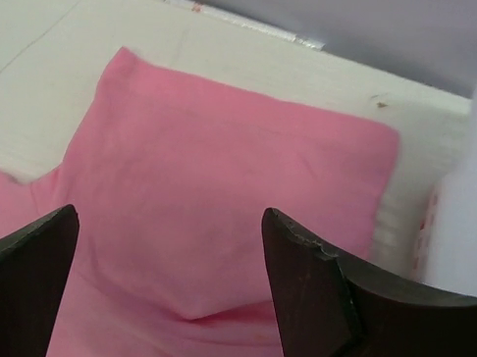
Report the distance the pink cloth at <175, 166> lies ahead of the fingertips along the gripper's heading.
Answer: approx. 2.7 in
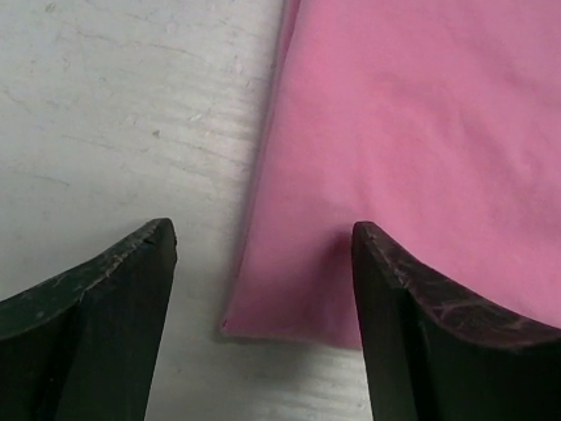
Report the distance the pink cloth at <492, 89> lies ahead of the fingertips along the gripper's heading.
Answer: approx. 2.1 in
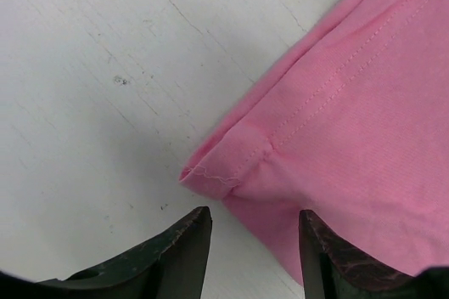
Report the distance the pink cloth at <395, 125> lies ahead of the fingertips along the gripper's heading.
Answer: approx. 1.2 in
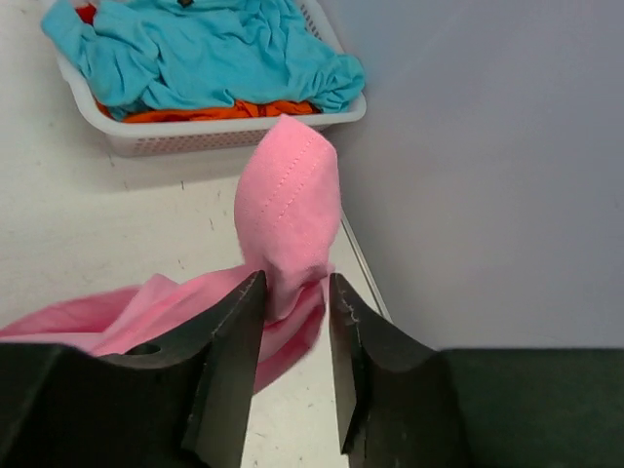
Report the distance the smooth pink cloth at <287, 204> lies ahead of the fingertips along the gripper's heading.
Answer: approx. 0.9 in
